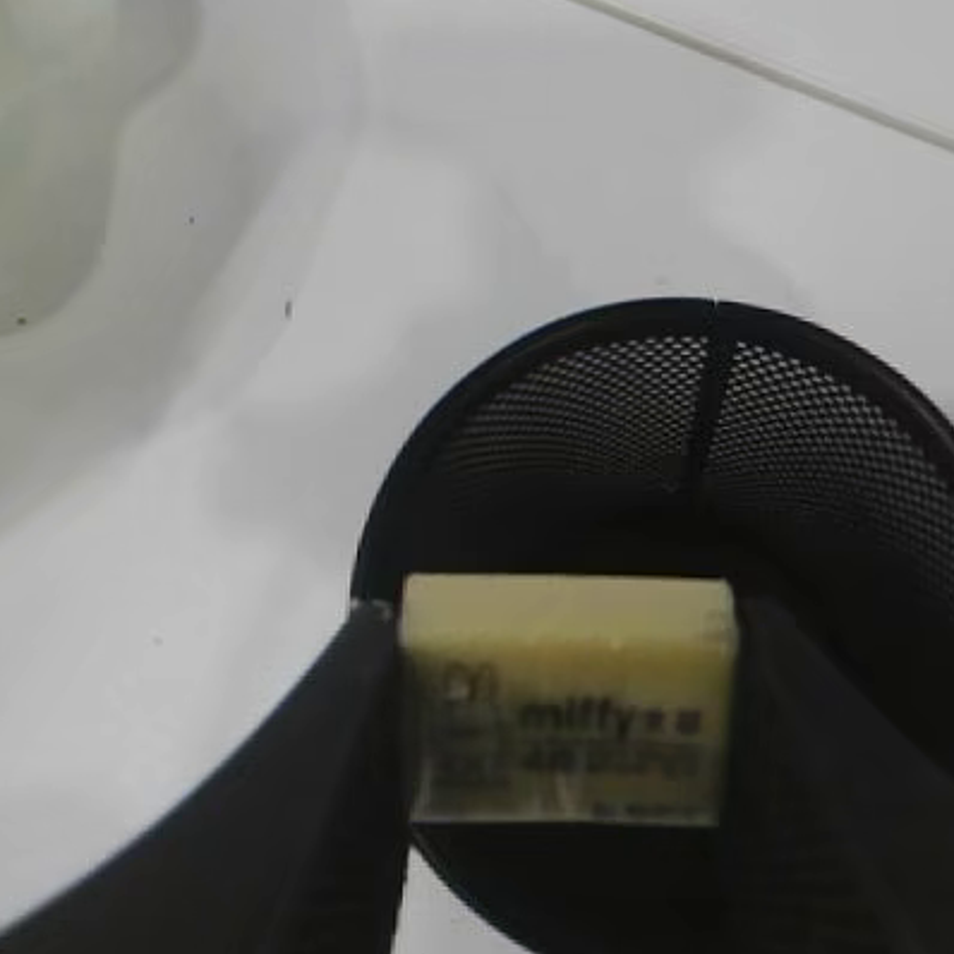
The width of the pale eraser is 1 inch.
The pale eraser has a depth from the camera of 4 inches.
